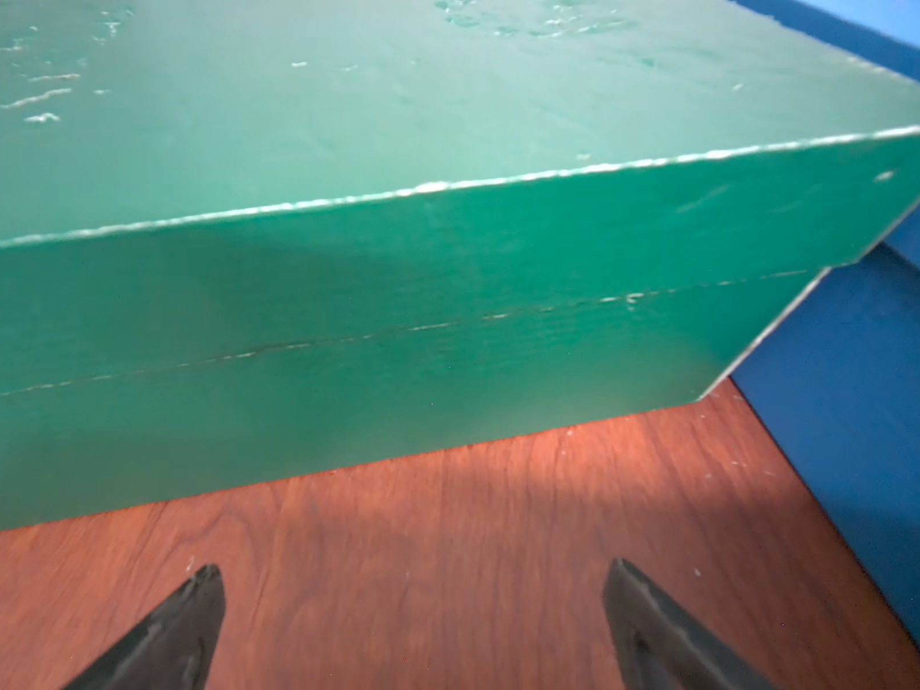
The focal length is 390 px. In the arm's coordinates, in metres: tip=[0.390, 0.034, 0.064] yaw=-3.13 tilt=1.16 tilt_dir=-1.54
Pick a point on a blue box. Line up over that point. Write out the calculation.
Blue box: at (867, 383)
Spot straight below the gripper: (425, 608)
Offset right in the picture ~ 0.158 m
Offset up in the picture ~ 0.057 m
Picture right, in the arm's axes = (cos(yaw), sin(yaw)) = (cos(-3.13), sin(-3.13)) = (-1.000, -0.012)
Picture up, in the arm's axes = (-sin(yaw), cos(yaw)) = (0.012, -1.000)
Move = offset right * picture right + offset up * picture up = 0.158 * (-1.000, -0.012) + 0.057 * (0.012, -1.000) = (-0.157, -0.059) m
Goal = tip + move = (0.390, 0.034) + (-0.157, -0.059) = (0.233, -0.025) m
Distance to move = sqrt((-0.157)**2 + (-0.059)**2) = 0.168 m
Lined up to begin with (within 0.02 m)? 0.168 >= 0.02, so no
